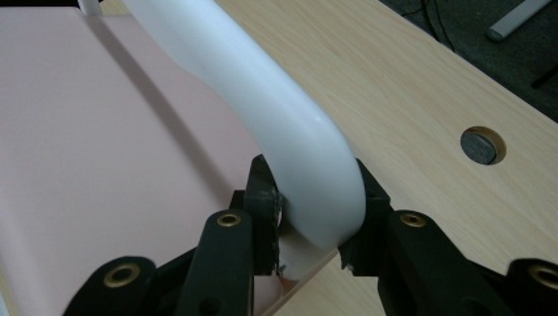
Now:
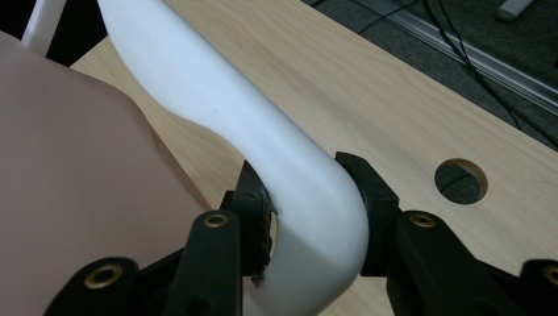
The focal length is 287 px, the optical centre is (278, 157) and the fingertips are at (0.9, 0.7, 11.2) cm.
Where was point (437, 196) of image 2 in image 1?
[462, 156]
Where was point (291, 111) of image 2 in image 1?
[330, 71]
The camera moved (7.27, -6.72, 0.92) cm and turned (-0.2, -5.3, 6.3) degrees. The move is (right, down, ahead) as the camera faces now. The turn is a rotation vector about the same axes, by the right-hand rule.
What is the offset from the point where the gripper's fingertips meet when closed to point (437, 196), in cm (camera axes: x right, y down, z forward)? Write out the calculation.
In image 1: (462, 156)
Lens distortion: small
With the camera's turn undone = (462, 156) rotated by (0.2, 5.3, -6.3) degrees = (501, 132)
Parallax in x = 501 - 437 = 64 px
Pixels from centre = 501 - 278 = 223 px
Depth = (focal length * move right - pixels from centre * move ahead) / parallax = (287 * 7.27 - 223 * 0.92) / 64 = (2086.49 - 205.16) / 64 = 1881.33 / 64 = 29.4 cm
Right of the camera ≈ 16.4 cm
Down from the camera ≈ 4.1 cm
From the fingertips = (right, down, depth) - fingertips = (16.4, 4.1, 29.4) - (0.9, 0.7, 11.2) = (15.5, 3.4, 18.2) cm
Between the fingers? no
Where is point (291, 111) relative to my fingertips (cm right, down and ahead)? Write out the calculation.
In image 1: (330, 71)
Lens distortion: small
With the camera's turn undone = (330, 71) rotated by (0.2, 5.3, -6.3) degrees = (348, 61)
Parallax in x = 348 - 291 = 57 px
Pixels from centre = 348 - 278 = 70 px
Depth = (focal length * move right - pixels from centre * move ahead) / parallax = (287 * 7.27 - 70 * 0.92) / 57 = (2086.49 - 64.4) / 57 = 2022.09 / 57 = 35.5 cm
Right of the camera = (x - centre x) * depth / focal length = (291 - 278) * 35.5 / 287 = 1.6 cm
Down from the camera = (y - centre y) * depth / focal length = (111 - 157) * 35.5 / 287 = -5.7 cm
From the fingertips = (right, down, depth) - fingertips = (1.6, -5.7, 35.5) - (0.9, 0.7, 11.2) = (0.7, -6.4, 24.3) cm
Between the fingers? no
